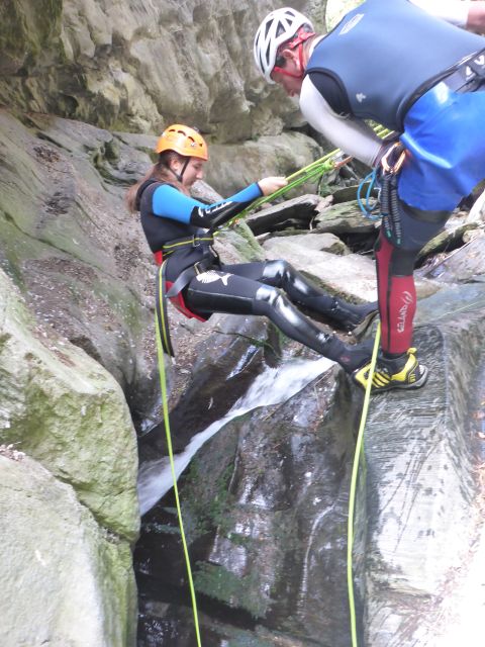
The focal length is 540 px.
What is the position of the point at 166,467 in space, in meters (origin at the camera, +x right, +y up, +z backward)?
(-0.65, -1.22, -4.59)

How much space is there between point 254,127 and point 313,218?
21.9ft

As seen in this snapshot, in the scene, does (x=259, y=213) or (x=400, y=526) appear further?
(x=259, y=213)

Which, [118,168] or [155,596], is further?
[118,168]

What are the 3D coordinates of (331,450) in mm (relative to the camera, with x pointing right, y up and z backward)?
(617, -875, -3740)

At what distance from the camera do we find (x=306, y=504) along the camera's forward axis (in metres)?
3.50

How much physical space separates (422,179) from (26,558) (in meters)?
2.46

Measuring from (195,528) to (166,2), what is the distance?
1275cm

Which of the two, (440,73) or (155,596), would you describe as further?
(155,596)

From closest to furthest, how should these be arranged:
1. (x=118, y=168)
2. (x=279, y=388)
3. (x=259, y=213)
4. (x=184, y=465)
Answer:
(x=184, y=465), (x=279, y=388), (x=118, y=168), (x=259, y=213)

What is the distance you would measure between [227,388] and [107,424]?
252 centimetres

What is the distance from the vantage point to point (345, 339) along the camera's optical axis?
16.9 feet

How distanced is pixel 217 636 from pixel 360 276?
5.15 metres

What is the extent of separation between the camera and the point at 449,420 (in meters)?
3.00

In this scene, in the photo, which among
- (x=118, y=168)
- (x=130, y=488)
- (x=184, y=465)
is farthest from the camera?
(x=118, y=168)

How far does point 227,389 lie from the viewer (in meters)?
5.50

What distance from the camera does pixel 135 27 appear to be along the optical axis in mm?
11625

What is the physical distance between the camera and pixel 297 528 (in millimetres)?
3408

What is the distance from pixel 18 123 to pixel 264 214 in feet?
18.9

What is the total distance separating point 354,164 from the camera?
61.3 feet

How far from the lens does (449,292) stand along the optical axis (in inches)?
195

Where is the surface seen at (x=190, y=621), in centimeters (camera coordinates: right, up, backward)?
(-30, -173, -316)

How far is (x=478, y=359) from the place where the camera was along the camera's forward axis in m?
3.73
